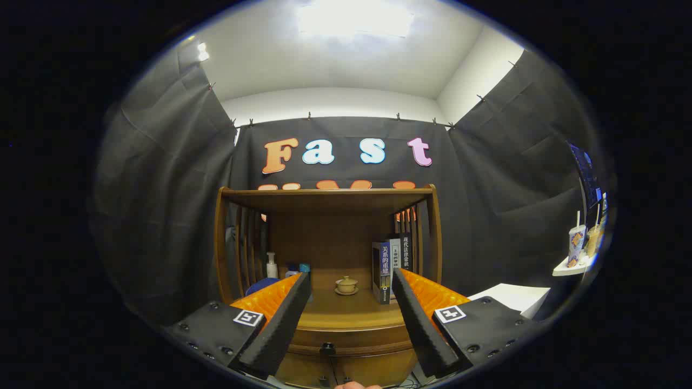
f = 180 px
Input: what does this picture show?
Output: a fisheye view of a gripper reaching toward a wooden cabinet with books, a lidded cup and a bottle in it, with black cloth hung around the walls.
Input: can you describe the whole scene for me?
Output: a two-jawed gripper with black and orange fingers points at a wooden cabinet holding some books, a small lidded cup and a white bottle. black cloth covers the walls around it, and colorful letters spelling "fast" hang above the cabinet. a bright light shines from the white ceiling, and a couple of drink cups with straws sit off to the right.
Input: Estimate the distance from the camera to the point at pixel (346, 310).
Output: Roughly 18.2 in.
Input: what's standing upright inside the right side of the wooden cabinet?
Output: a few books
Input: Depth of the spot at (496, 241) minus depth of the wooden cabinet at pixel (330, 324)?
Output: The spot at (496, 241) sits 20.9 in further back.
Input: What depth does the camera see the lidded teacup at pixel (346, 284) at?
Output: The camera is 23.5 in from the lidded teacup at pixel (346, 284).
